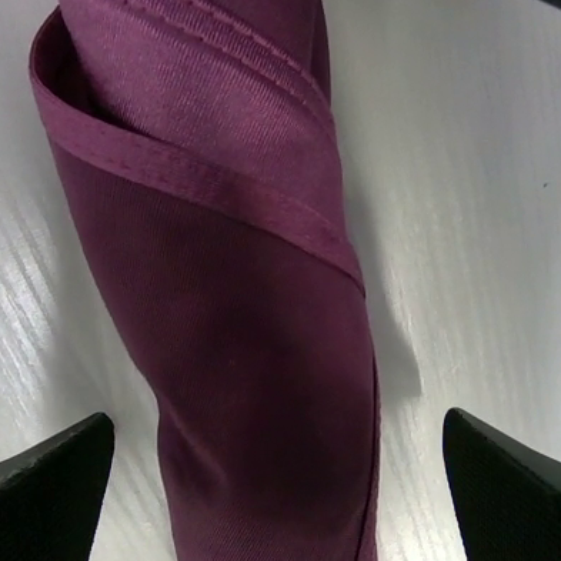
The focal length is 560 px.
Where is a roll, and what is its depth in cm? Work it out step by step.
Position in the image: (244, 356)
Opposite edges: (131, 353), (366, 318)
Apparent size = √((366 - 131)² + (353 - 318)²) = 238 px
Real size ≈ 5.2 cm
Distance = focal length · real size / apparent size = 560 · 5.2 / 238 = 12.2 cm
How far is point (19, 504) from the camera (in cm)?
9.5
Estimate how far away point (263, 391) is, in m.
0.116
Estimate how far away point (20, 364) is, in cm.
14.2
